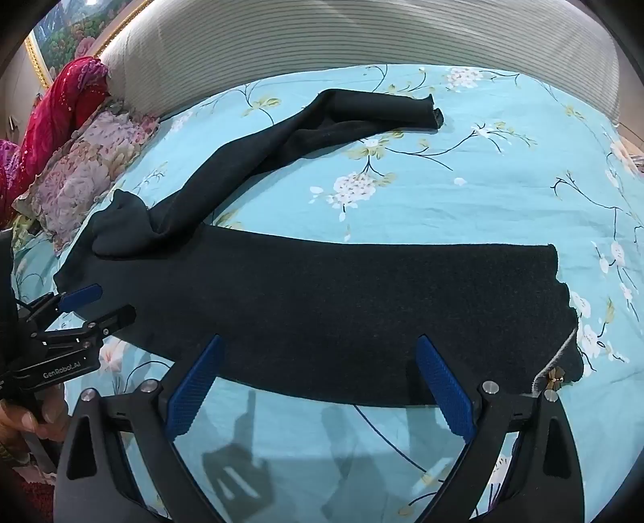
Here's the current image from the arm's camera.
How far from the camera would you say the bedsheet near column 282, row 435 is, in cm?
12.5 cm

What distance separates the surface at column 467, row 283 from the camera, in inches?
5.5 in

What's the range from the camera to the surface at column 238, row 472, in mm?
112 mm

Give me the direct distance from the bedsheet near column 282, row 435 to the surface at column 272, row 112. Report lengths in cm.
36.1 cm

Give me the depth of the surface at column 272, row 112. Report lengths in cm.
29.2 cm

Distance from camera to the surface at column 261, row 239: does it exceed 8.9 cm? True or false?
true

